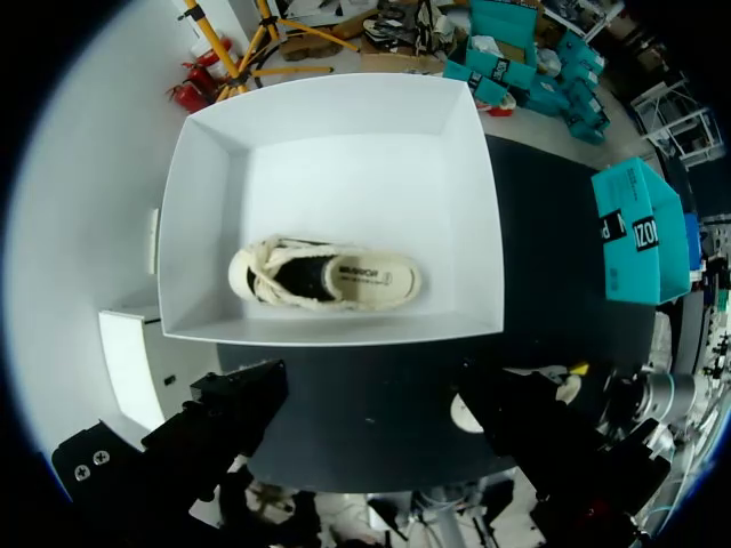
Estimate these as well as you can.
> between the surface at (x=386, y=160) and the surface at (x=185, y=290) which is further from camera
the surface at (x=386, y=160)
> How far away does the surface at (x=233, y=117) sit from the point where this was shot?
23.8 centimeters
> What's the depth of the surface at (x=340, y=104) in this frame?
25.9 centimeters
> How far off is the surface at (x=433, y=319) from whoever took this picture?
30.2 centimeters
